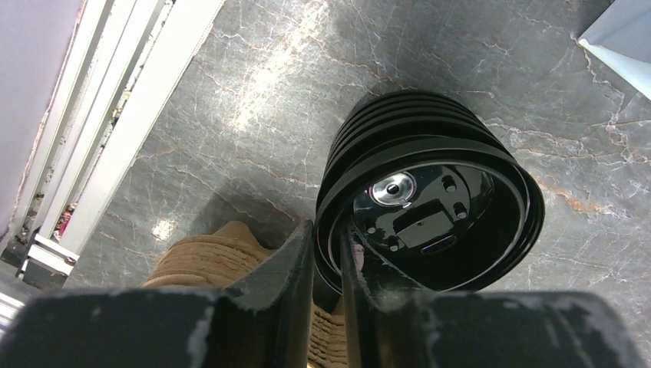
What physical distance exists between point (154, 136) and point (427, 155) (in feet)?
0.59

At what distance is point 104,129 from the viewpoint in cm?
23.5

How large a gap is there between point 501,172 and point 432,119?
3.3 centimetres

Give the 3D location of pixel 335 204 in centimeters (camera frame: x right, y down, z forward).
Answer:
(0.2, 0.7, 12.3)

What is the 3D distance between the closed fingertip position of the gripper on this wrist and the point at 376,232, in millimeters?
23

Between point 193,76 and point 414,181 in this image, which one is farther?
point 193,76

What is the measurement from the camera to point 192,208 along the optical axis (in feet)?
0.80

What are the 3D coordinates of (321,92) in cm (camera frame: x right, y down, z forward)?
(-0.5, -5.2, 18.6)

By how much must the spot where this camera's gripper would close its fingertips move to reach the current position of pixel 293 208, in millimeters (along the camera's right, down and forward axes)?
(-24, -2, 83)

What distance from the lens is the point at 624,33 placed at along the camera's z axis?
14.3 centimetres

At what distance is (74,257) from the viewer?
1.051ft

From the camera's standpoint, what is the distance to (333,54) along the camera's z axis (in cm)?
17.4

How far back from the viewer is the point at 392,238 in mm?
152

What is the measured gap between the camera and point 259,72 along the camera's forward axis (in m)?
0.18

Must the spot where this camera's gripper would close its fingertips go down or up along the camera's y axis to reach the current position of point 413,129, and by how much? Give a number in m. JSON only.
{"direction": "up", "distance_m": 0.040}

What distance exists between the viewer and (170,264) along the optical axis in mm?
184

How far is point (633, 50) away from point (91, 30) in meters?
0.30

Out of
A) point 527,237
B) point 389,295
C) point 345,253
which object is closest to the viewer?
point 389,295

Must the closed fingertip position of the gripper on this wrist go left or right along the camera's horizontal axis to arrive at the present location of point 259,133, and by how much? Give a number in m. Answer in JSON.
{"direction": "left", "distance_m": 0.042}

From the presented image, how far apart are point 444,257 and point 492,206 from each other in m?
0.03

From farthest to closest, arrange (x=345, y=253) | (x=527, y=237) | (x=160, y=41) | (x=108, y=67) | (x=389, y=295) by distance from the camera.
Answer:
1. (x=108, y=67)
2. (x=160, y=41)
3. (x=527, y=237)
4. (x=345, y=253)
5. (x=389, y=295)

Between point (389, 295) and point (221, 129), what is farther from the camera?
point (221, 129)

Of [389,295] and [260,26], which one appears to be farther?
[260,26]

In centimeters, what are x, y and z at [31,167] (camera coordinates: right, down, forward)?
(-27.0, -1.6, 29.6)

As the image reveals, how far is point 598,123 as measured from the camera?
17.8cm

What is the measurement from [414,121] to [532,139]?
99 millimetres

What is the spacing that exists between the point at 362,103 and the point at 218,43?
8.5cm
